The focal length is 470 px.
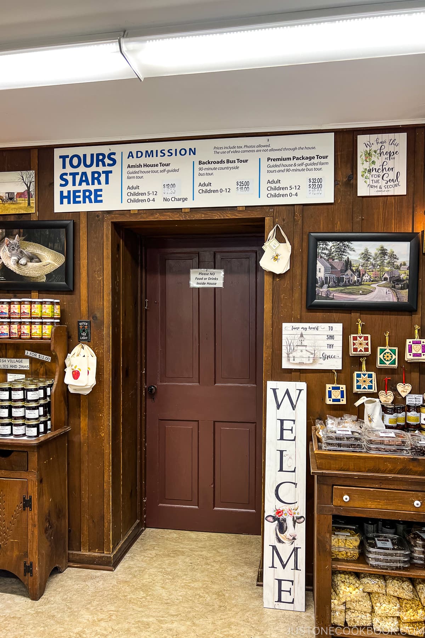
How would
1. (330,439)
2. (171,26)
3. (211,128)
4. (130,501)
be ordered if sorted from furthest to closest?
(130,501) > (211,128) > (330,439) > (171,26)

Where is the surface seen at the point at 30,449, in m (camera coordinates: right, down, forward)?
(-0.99, 0.71, 2.54)

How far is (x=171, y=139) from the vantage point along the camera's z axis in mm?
2783

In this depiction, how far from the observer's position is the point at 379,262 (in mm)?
2598

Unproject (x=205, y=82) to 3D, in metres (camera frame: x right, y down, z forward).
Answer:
(-0.03, -1.08, 2.12)

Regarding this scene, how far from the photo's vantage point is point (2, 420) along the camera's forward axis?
2.63 m

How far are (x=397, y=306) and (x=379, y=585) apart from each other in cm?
141

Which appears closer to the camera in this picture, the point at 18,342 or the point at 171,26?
the point at 171,26

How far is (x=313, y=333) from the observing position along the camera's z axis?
8.74 ft

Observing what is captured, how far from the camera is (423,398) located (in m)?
2.53

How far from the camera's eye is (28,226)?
9.63 ft

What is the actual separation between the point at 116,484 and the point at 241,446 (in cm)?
88

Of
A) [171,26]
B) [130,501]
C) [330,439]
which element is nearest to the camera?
[171,26]

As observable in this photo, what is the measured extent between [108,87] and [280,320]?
4.90 feet

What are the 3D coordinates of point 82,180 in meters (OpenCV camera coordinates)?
(-0.80, -0.85, 2.88)

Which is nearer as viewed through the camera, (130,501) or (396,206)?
(396,206)

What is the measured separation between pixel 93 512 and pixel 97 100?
2359mm

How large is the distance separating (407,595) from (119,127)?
9.30ft

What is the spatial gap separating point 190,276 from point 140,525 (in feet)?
5.97

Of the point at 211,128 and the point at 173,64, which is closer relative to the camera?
the point at 173,64

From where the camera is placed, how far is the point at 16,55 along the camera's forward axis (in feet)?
5.89

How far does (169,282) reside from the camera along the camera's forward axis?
11.0 ft

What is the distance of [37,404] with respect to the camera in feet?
8.61
